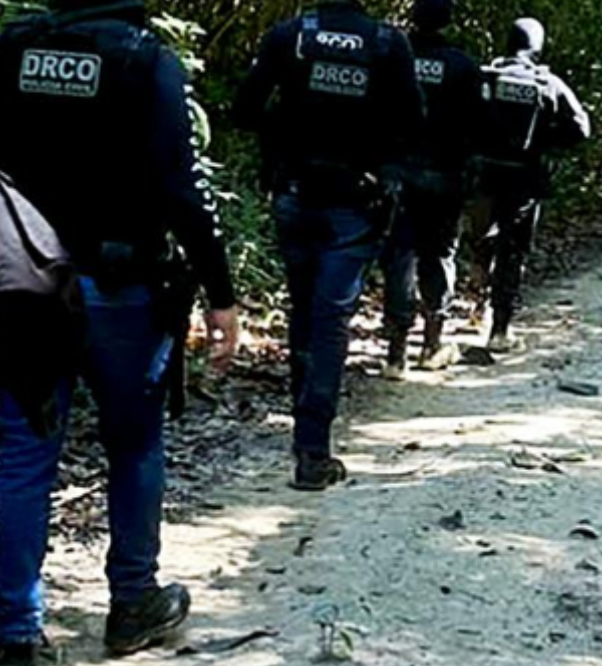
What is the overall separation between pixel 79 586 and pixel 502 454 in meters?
2.46

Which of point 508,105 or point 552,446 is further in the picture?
point 508,105

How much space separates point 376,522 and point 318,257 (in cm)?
115

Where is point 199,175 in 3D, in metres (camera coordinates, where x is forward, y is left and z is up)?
(4.31, 0.29, 0.45)

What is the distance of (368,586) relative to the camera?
5286mm

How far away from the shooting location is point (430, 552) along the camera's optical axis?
222 inches

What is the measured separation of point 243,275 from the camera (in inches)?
402

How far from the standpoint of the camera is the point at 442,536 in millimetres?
5833

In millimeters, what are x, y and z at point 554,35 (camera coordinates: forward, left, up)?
(16556, -2793, 3282)

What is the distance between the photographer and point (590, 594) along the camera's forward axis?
529cm

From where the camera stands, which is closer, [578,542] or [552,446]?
[578,542]

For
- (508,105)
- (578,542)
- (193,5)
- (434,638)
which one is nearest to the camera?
(434,638)

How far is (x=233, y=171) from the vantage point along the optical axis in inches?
430

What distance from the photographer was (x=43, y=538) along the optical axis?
14.3ft

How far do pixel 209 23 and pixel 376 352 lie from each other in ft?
12.2

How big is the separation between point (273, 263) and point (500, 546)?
5208 mm

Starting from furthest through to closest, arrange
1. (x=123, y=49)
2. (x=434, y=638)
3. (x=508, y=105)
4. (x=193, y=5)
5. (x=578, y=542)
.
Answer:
1. (x=193, y=5)
2. (x=508, y=105)
3. (x=578, y=542)
4. (x=434, y=638)
5. (x=123, y=49)

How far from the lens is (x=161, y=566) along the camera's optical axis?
218 inches

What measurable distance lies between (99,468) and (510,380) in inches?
116

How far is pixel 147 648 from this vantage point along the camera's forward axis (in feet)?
15.5

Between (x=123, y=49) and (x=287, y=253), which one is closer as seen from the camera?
(x=123, y=49)

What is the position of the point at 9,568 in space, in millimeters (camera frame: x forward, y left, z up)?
(4325, 841, -679)

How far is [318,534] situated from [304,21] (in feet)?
7.01
